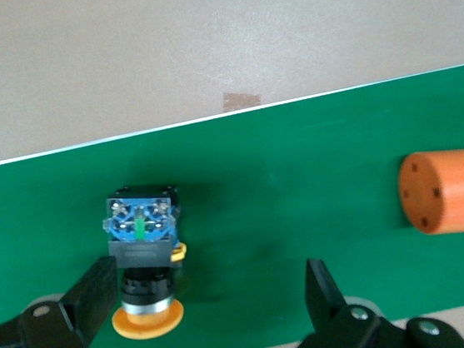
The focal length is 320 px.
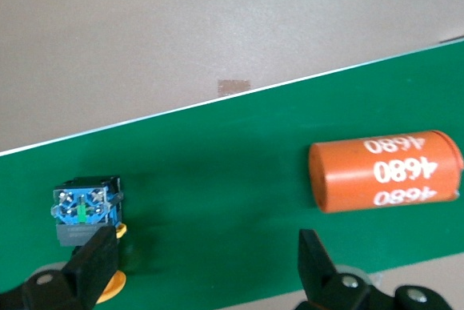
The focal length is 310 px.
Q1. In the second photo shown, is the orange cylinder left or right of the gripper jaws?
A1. Right

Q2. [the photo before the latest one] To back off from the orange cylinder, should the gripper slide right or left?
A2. Left

